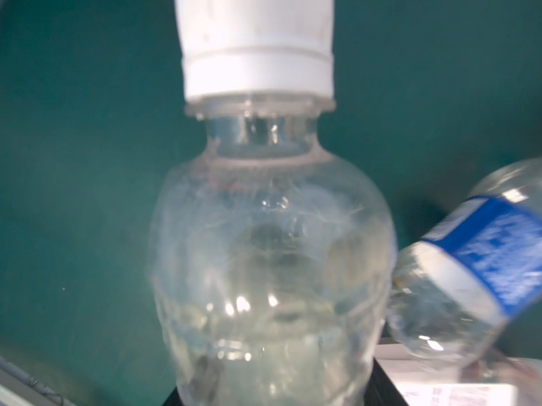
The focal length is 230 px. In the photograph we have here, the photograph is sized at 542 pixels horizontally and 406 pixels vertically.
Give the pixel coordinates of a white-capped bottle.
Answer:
(267, 263)

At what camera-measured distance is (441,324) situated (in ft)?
0.35

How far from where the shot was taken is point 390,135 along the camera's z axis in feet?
0.51

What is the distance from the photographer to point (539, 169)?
0.11 meters

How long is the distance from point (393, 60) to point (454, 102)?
0.05 meters

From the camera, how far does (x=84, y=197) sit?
0.527 ft

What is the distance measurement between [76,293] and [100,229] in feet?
0.16

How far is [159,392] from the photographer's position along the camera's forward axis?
169mm

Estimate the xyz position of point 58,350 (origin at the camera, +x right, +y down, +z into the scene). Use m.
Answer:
(-0.161, 0.104, 0.168)

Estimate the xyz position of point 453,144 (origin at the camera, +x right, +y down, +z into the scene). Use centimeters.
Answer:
(12.3, -3.6, 15.4)

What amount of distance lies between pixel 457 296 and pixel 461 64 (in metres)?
0.14

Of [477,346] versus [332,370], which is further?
[477,346]

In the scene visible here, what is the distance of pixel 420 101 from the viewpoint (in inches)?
6.01

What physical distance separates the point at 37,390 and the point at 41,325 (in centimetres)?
5.2

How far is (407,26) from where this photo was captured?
15.0 cm

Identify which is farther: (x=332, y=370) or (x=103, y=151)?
(x=103, y=151)

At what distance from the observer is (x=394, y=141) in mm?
154

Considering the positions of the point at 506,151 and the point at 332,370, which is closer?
the point at 332,370
